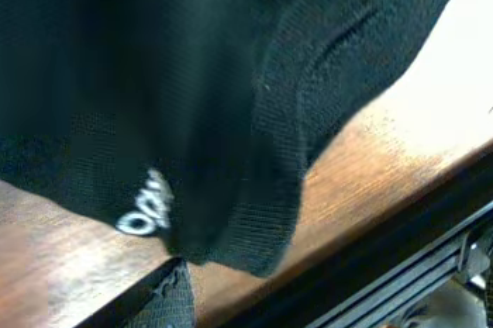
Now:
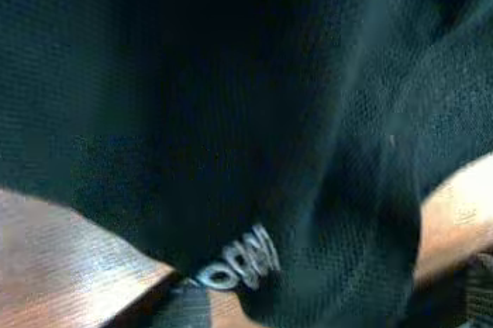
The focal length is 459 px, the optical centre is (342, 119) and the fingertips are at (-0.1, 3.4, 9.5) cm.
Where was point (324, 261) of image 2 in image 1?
[211, 191]
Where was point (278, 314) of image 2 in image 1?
[183, 241]
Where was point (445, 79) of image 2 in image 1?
[311, 33]
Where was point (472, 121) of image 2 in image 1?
[352, 68]
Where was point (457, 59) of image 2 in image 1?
[314, 13]
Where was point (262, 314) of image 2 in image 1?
[177, 247]
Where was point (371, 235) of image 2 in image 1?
[250, 166]
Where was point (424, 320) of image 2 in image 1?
[363, 266]
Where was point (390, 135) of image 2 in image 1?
[265, 85]
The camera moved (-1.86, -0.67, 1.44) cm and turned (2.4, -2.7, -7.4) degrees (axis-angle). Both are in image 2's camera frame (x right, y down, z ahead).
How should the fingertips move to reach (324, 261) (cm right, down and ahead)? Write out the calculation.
In image 1: (211, 191)
Lens distortion: small
Without the rotation = (211, 191) rotated by (-2.4, 2.7, 7.4) degrees = (224, 194)
Disparity in x = 224 - 324 = -100 px
Pixels from centre = 224 - 342 = -118 px
Depth = (focal length * move right - pixels from centre * move ahead) / disparity = (459 * (-1.86) - (-118) * 1.44) / (-100) = (-853.74 - (-169.92)) / (-100) = -683.82 / (-100) = 6.8 cm
Right of the camera = (x - centre x) * depth / focal length = (324 - 342) * 6.8 / 459 = -0.3 cm
Down from the camera = (y - centre y) * depth / focal length = (261 - 119) * 6.8 / 459 = 2.1 cm
From the fingertips = (right, down, depth) - fingertips = (-0.3, 2.1, 6.8) - (-0.1, 3.4, 9.5) = (-0.2, -1.3, -2.7) cm
If I closed now, would that point be between the fingertips? no
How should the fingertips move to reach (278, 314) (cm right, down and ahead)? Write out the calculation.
In image 1: (183, 241)
Lens distortion: small
Without the rotation = (183, 241) rotated by (-2.4, 2.7, 7.4) degrees = (190, 240)
Disparity in x = 190 - 278 = -88 px
Pixels from centre = 190 - 342 = -152 px
Depth = (focal length * move right - pixels from centre * move ahead) / disparity = (459 * (-1.86) - (-152) * 1.44) / (-88) = (-853.74 - (-218.88)) / (-88) = -634.86 / (-88) = 7.2 cm
Right of the camera = (x - centre x) * depth / focal length = (278 - 342) * 7.2 / 459 = -1.0 cm
Down from the camera = (y - centre y) * depth / focal length = (314 - 119) * 7.2 / 459 = 3.1 cm
From the fingertips = (right, down, depth) - fingertips = (-1.0, 3.1, 7.2) - (-0.1, 3.4, 9.5) = (-0.9, -0.3, -2.3) cm
If I closed now, would that point be between the fingertips? maybe
